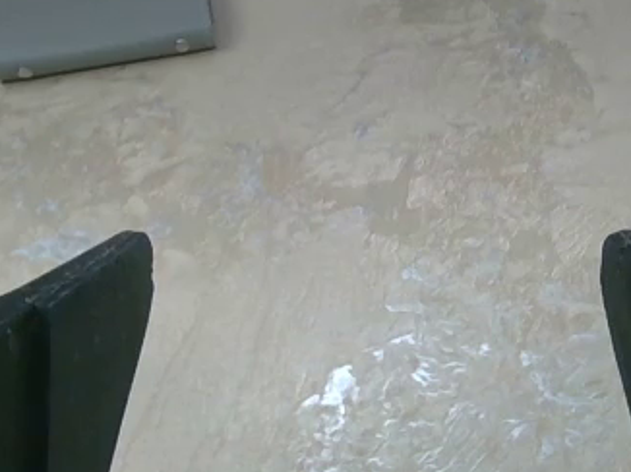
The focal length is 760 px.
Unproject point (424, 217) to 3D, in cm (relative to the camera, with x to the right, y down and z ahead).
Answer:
(4.5, -0.8, 31.1)

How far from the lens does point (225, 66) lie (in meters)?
0.36

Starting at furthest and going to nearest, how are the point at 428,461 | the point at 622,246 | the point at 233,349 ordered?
the point at 233,349 → the point at 428,461 → the point at 622,246

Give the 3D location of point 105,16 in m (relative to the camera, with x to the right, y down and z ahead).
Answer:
(-0.100, -0.106, 0.365)

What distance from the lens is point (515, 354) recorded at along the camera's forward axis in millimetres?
276

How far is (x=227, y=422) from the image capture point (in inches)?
10.67

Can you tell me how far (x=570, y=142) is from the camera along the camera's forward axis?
0.33 meters

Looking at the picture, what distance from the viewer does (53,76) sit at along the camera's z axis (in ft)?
1.21

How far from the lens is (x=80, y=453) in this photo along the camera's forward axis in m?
0.12

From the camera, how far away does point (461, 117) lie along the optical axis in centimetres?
33.9

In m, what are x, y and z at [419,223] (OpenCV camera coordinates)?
(0.043, -0.005, 0.310)

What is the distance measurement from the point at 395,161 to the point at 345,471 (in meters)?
0.13

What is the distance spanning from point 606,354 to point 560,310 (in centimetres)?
2.3

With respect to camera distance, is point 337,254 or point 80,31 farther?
point 80,31

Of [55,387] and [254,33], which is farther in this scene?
[254,33]

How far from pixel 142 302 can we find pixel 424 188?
0.19 meters

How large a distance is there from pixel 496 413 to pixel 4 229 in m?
0.21

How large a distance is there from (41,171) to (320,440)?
171 mm

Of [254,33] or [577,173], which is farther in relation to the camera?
[254,33]

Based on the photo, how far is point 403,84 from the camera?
13.88 inches

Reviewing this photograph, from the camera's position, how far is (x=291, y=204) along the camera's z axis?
1.046 feet

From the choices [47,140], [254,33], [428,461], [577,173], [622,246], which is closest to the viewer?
[622,246]
